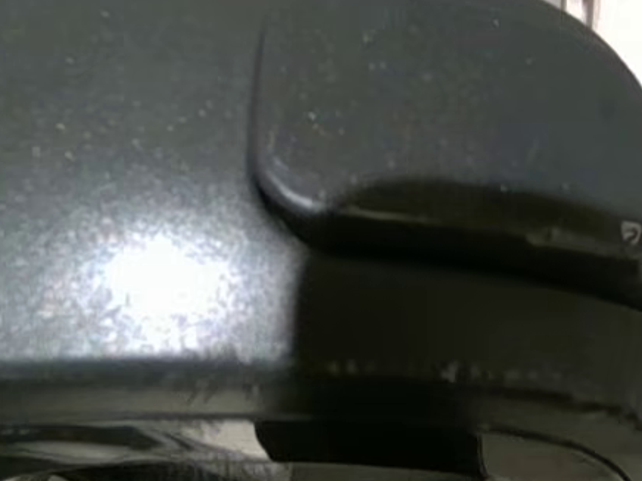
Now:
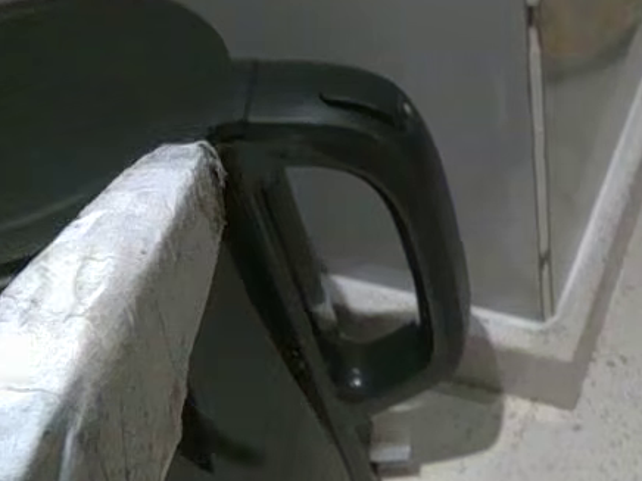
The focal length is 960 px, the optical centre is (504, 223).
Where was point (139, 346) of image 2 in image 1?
on the gripper
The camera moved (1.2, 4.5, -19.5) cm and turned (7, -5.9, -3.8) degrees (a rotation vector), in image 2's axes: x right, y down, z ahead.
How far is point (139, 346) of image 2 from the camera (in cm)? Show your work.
Match in image 1: it moves with the camera, so can't triangulate
Depth by eye ≈ 10.5 cm
